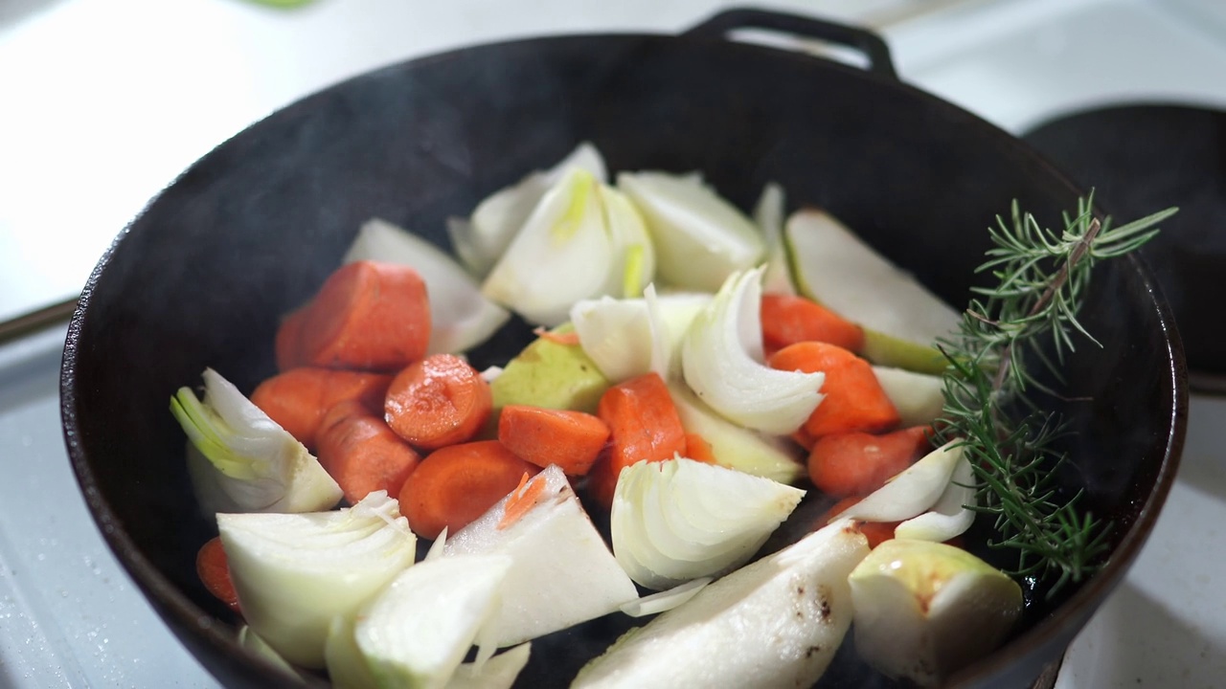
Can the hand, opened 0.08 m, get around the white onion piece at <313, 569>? Yes
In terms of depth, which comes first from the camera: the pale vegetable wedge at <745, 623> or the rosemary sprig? The pale vegetable wedge
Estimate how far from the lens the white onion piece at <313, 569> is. 0.322 m
